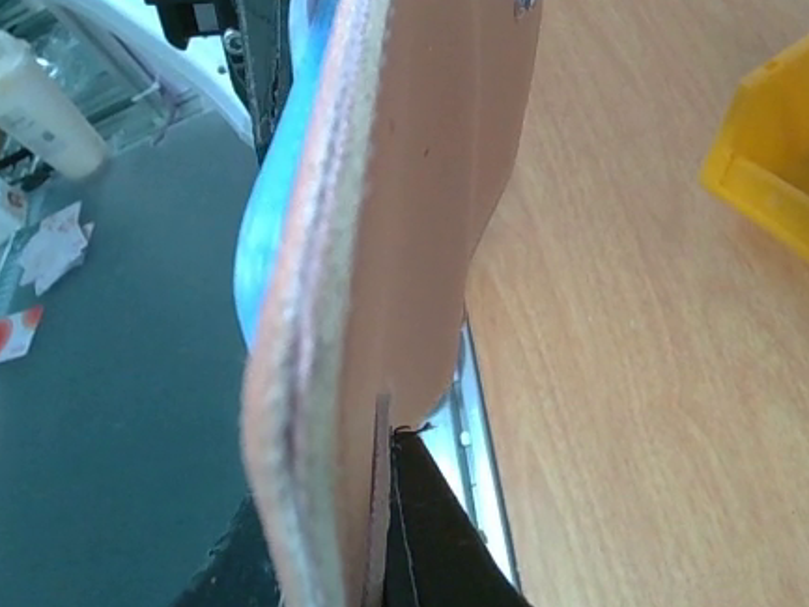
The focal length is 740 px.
Along the gripper's pointing direction, would the yellow tray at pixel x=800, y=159 lie beyond a 50 centimetres advance? True or false? Answer: false
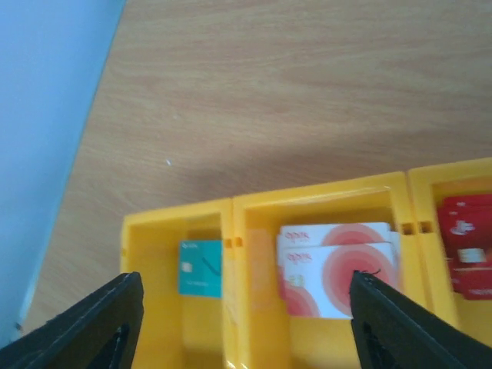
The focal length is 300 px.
Along the gripper's pointing direction, would the yellow plastic three-compartment tray at pixel x=244, y=330 lie beyond a 5.2 centimetres advance? True or false? Answer: true
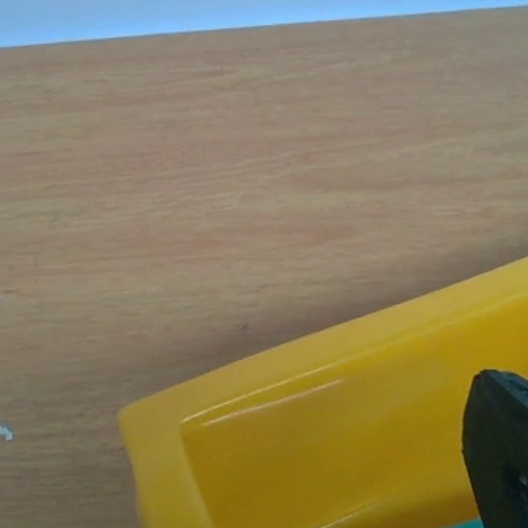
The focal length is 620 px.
Along the gripper's pointing direction, would the yellow tray at pixel x=333, y=494 lie beyond a 6 centimetres advance? True or false? Answer: false
